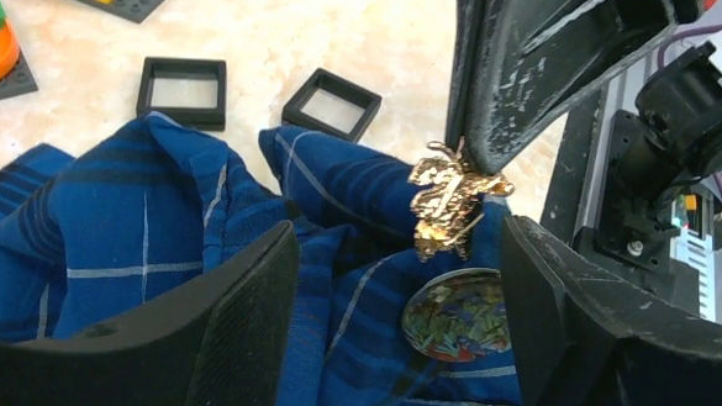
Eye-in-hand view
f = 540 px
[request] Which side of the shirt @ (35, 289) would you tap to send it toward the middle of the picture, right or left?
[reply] left
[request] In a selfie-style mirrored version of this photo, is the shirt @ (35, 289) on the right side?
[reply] yes
